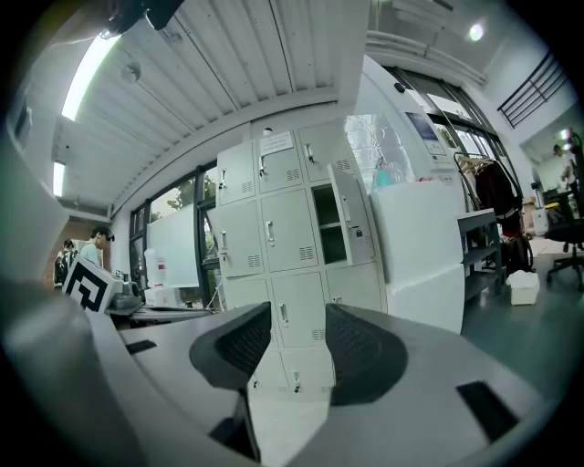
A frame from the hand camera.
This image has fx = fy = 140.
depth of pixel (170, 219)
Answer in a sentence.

Seen from the camera, pixel (170, 219) lies at a depth of 175.3 centimetres.

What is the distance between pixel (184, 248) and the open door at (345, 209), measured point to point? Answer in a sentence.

The distance separating pixel (184, 248) and the open door at (345, 209) is roughly 208.1 centimetres.

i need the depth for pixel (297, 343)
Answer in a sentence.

Relative to the camera, pixel (297, 343) sits at a depth of 67.9 centimetres.

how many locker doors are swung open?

One locker door is open.

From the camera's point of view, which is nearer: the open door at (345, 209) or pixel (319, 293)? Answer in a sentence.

Between the open door at (345, 209) and pixel (319, 293), the one more in the foreground is the open door at (345, 209).

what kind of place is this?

It's an indoor workspace with a metal locker cabinet and large windows.

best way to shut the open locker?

Push the door gently until it closes.

